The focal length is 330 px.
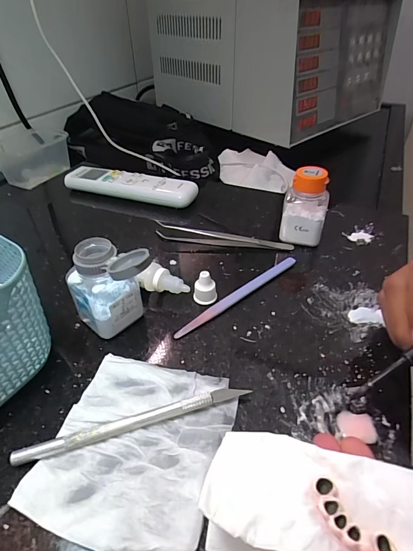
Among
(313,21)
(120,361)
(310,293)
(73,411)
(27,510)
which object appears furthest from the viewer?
(313,21)

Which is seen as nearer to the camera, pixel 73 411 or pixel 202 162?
pixel 73 411

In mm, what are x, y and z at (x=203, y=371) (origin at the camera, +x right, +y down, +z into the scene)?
(-2, 67, 231)

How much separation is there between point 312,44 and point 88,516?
644 mm

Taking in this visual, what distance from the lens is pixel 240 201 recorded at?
42.3cm

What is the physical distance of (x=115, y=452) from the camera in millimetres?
191

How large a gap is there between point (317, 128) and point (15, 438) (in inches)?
24.09

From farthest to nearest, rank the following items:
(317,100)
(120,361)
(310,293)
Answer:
(317,100) > (310,293) > (120,361)

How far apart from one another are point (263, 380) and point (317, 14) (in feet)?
1.819

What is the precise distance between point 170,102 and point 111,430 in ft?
2.487

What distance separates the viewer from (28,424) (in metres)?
0.204

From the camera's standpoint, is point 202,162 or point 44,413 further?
point 202,162

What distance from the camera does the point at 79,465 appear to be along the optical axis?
0.186m

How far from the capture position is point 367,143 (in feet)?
2.422

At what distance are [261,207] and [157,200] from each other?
12.9 cm

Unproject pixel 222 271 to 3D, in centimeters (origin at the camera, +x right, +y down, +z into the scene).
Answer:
(1.5, -0.4, 31.4)

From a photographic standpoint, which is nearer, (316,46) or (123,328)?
(123,328)

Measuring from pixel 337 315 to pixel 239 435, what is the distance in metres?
0.144

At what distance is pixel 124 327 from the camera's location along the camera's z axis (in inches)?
10.11

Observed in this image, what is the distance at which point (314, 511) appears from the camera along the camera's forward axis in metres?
0.140

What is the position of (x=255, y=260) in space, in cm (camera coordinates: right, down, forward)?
(4.9, -1.5, 32.8)

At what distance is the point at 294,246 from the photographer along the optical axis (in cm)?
34.1

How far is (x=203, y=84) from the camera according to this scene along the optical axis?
2.090 ft
